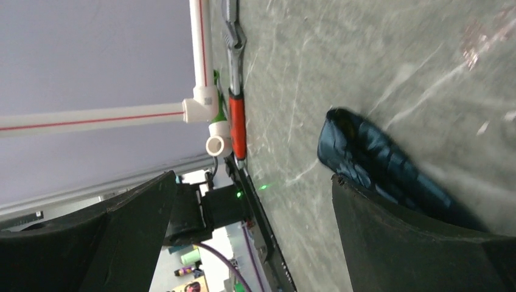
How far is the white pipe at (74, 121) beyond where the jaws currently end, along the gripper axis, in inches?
Approximately 5.7 inches.
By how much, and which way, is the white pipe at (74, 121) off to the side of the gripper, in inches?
8.8 inches left or so.
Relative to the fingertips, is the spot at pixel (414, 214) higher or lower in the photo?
The spot at pixel (414, 214) is lower in the photo.
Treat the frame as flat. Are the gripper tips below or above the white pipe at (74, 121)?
The gripper tips appear below the white pipe at (74, 121) in the frame.
